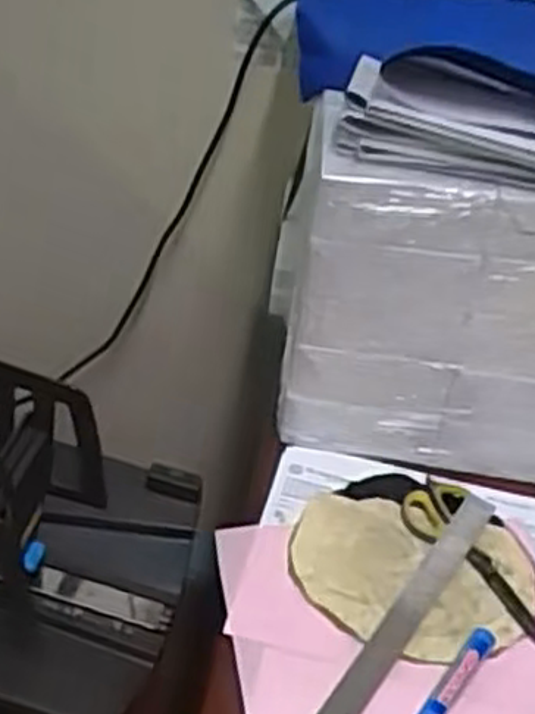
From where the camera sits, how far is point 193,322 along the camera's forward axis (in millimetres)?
1448

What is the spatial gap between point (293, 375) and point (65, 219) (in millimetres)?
645

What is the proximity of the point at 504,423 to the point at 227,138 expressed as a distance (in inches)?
22.86

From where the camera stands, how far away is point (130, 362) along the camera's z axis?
1.489 meters

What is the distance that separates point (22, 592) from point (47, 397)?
242 mm

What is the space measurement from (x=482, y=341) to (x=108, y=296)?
29.24 inches

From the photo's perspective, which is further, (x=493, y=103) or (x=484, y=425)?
(x=484, y=425)

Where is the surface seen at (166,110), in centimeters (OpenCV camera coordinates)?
(-13.0, -31.6, 128.5)

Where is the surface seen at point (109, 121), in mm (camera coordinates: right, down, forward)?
(-209, -312, 1319)

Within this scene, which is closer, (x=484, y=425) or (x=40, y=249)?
(x=484, y=425)

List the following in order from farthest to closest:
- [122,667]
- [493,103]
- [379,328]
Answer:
1. [122,667]
2. [379,328]
3. [493,103]

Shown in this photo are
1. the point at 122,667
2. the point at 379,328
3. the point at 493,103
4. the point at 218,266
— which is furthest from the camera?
the point at 218,266

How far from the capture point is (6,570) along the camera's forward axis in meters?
1.213

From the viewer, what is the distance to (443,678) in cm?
71.8

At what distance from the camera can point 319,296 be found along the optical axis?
2.762 feet

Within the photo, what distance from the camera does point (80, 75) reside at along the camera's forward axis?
4.192ft

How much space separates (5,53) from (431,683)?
918mm

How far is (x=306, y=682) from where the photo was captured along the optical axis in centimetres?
71.6

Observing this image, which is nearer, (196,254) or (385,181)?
(385,181)

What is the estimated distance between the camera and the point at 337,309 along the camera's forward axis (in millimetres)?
846

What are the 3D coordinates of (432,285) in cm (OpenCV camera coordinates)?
(13.2, -5.7, 81.5)

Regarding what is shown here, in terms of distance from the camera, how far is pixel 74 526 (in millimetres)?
1283

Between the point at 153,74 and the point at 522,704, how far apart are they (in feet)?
2.826
